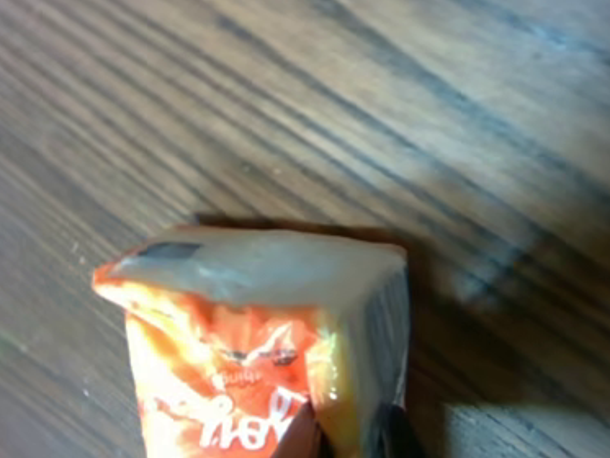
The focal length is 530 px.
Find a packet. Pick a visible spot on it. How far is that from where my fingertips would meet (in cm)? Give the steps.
Where the fingertips would meet: pixel (350, 434), depth ≈ 9.5 cm
Packet: pixel (267, 308), depth ≈ 7.9 cm
Ahead = object depth - fingertip depth = 7.9 - 9.5 = -1.6 cm
Right of the fingertips ≈ -1.2 cm
Down from the fingertips ≈ -2.5 cm
Distance = √(ahead² + right² + down²) = √((-1.6)² + (-1.2)² + (-2.5)²) = 3.2 cm
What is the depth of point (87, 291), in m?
0.149
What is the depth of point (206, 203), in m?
0.108
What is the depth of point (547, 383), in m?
0.086
